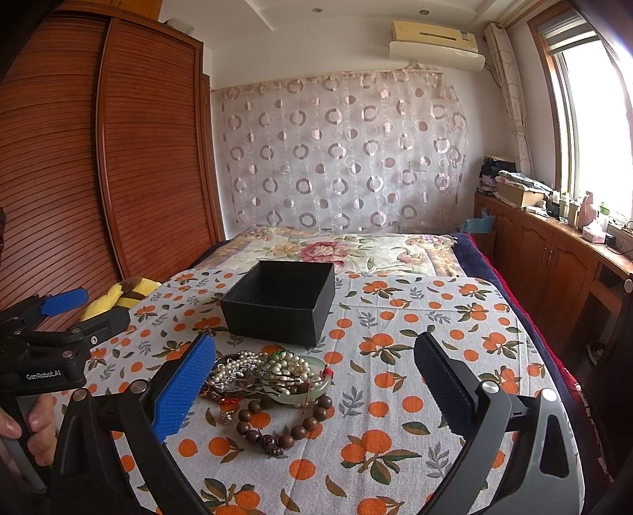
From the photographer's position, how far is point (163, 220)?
1002mm

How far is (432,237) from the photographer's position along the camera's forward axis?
136.8 cm

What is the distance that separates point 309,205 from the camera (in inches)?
87.03

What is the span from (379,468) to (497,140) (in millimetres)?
2532

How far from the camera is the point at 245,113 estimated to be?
1.92m

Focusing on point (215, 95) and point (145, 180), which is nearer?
point (145, 180)

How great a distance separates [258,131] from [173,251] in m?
1.50

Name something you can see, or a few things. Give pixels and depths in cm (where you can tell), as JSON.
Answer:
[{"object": "pearls", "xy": [285, 366], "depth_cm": 24.4}, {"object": "pale green bangle", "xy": [312, 390]}]

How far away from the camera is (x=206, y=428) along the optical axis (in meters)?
0.18

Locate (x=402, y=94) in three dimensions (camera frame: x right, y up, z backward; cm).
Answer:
(75.0, 148.4, -161.0)

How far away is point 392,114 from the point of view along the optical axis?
1.72 metres

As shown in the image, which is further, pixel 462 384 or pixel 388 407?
pixel 388 407

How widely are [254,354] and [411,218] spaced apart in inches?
82.53

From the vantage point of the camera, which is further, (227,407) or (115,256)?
(115,256)

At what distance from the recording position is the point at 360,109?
5.741ft

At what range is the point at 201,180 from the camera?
1266mm

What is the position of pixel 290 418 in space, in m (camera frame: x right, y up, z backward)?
(-0.023, -0.143, -0.198)

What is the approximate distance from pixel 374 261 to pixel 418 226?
1.18m
